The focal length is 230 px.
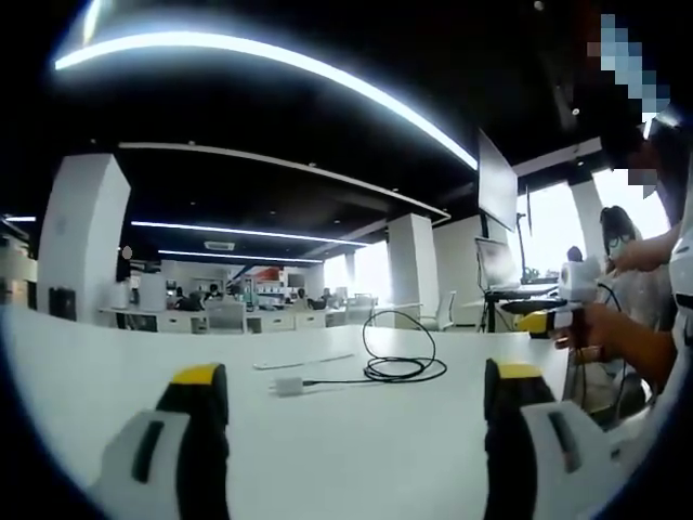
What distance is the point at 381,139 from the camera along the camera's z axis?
3.004m

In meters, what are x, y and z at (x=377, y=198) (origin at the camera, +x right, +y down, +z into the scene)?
(0.555, -1.376, 4.847)

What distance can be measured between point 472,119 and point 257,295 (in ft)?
21.212

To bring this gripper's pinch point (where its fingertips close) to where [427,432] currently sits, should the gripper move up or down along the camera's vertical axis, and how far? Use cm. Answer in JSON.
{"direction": "down", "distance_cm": 17.1}

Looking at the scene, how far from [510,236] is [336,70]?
16.053ft

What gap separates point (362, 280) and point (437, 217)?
2.930 metres

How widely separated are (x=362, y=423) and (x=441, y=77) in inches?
115.14

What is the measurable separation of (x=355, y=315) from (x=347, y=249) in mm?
4260

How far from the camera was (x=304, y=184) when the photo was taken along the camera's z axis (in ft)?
13.175

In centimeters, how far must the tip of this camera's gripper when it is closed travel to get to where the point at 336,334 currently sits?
100.4

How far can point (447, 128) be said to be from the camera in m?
2.632

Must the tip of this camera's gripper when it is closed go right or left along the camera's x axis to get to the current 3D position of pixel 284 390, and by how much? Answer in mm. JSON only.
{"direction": "left", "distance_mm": 123}

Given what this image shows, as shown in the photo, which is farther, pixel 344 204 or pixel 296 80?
pixel 344 204

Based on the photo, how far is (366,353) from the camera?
2.236ft

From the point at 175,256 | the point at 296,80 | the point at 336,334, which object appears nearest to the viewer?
the point at 336,334

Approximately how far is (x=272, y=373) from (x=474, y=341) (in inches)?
24.77

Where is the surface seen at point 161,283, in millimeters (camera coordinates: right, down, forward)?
(-2080, 237, 1836)

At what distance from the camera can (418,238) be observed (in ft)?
17.348

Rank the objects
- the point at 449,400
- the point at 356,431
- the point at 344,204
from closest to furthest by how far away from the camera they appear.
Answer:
1. the point at 356,431
2. the point at 449,400
3. the point at 344,204

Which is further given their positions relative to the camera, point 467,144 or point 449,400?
point 467,144

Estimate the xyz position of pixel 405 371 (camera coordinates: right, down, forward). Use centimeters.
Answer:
(12.5, 25.6, 48.0)

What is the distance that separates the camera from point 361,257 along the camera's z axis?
704.1 cm

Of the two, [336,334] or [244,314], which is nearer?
[336,334]

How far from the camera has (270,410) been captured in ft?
0.981

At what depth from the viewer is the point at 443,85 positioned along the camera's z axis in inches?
74.41

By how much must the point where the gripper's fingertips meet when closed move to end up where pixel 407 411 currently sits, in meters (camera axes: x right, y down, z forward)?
(0.089, 0.182, 0.167)

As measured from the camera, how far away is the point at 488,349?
1.776 feet
